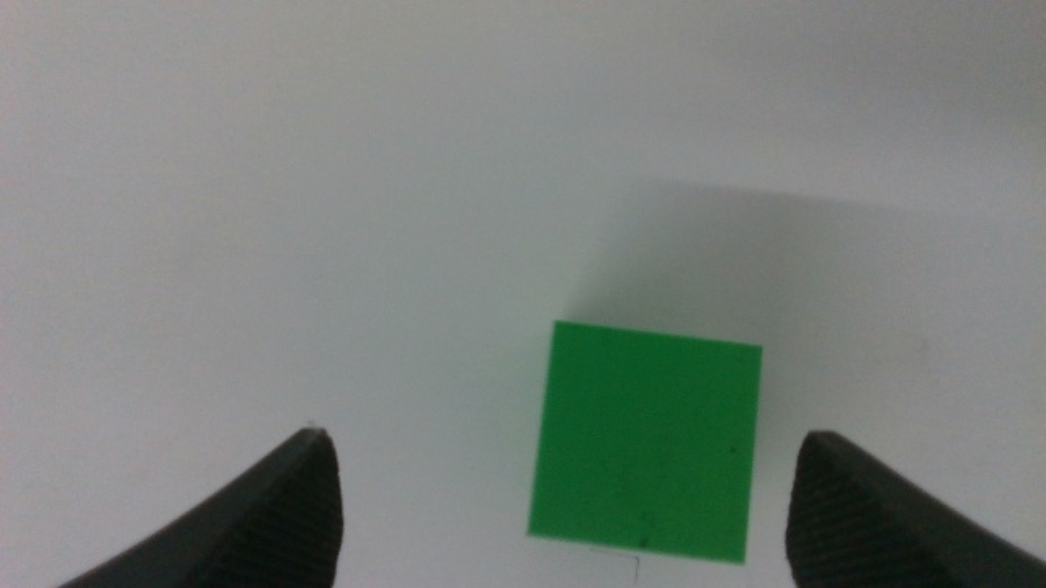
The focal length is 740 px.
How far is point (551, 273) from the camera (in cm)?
22.7
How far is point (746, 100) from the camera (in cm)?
23.3
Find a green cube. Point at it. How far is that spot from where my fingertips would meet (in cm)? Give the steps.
Where the fingertips would meet: pixel (557, 496), depth ≈ 11.9 cm
Green cube: pixel (651, 394), depth ≈ 17.7 cm
Ahead = object depth - fingertip depth = 17.7 - 11.9 = 5.8 cm
Right of the fingertips ≈ 2.6 cm
Down from the fingertips ≈ -0.9 cm
Distance = √(ahead² + right² + down²) = √(5.8² + 2.6² + (-0.9)²) = 6.4 cm
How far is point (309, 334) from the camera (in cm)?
22.5
